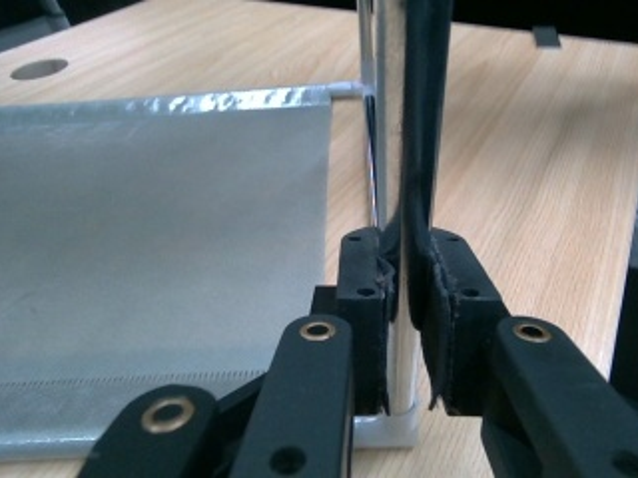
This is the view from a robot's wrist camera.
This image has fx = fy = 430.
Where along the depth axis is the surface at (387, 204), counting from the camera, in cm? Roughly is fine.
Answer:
8 cm
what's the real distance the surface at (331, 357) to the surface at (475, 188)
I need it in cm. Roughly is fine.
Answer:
20 cm
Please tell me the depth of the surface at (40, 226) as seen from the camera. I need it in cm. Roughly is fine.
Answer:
26 cm
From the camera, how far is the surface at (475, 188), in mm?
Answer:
241 mm
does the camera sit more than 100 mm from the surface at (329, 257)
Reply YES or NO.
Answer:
YES
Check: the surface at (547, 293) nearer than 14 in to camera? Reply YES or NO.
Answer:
YES
